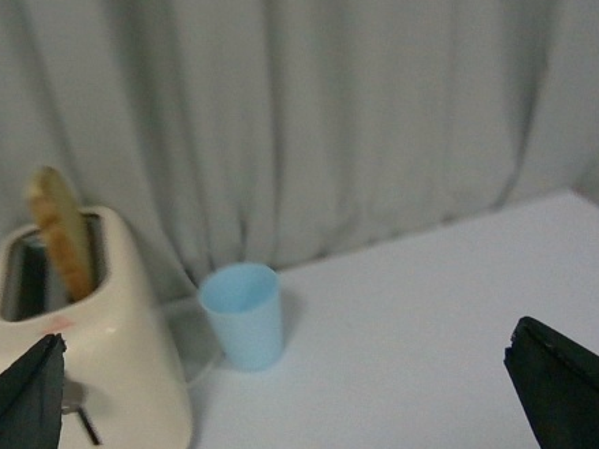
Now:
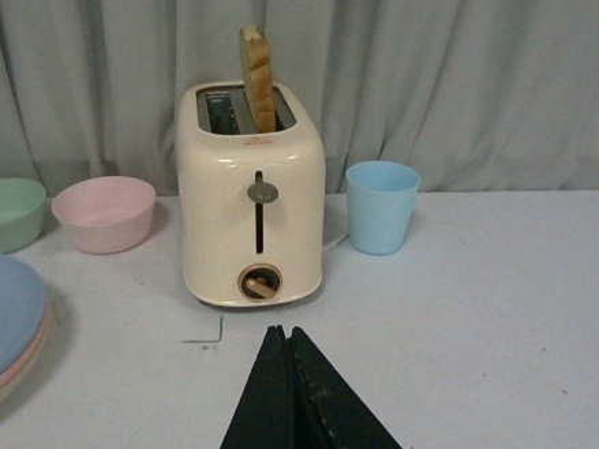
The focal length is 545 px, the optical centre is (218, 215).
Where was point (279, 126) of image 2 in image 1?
[95, 281]
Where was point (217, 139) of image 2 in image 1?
[12, 332]
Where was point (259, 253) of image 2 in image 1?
[98, 445]
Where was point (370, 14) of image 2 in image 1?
[183, 111]
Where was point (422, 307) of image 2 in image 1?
[308, 437]
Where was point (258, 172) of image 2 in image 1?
hidden
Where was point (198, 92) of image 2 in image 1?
[12, 245]
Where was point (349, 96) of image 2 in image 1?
[191, 196]
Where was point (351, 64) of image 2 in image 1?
[181, 165]
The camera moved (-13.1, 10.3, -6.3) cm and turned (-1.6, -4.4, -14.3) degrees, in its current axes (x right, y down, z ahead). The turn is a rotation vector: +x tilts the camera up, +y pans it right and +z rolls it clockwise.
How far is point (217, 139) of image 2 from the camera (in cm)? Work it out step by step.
Same point in image 1: (12, 332)
Lens distortion: small
Without the rotation = (12, 332) rotated by (1.6, 4.4, 14.3) degrees = (39, 266)
Shift in x = 39 - 217 = -178 px
Pixels from centre = 39 - 218 = -179 px
Depth = (focal length × move right - pixels from centre × move ahead) / shift = (545 × (-13.1) - (-179) × (-6.3)) / (-178) = (-7139.5 - 1127.7) / (-178) = -8267.2 / (-178) = 46.4 cm
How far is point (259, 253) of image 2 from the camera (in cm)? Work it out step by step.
Same point in image 1: (98, 445)
Lens distortion: small
Without the rotation = (98, 445) rotated by (1.6, 4.4, 14.3) degrees = (92, 393)
Shift in x = 92 - 259 = -167 px
Pixels from centre = 92 - 218 = -126 px
Depth = (focal length × move right - pixels from centre × move ahead) / shift = (545 × (-13.1) - (-126) × (-6.3)) / (-167) = (-7139.5 - 793.8) / (-167) = -7933.3 / (-167) = 47.5 cm
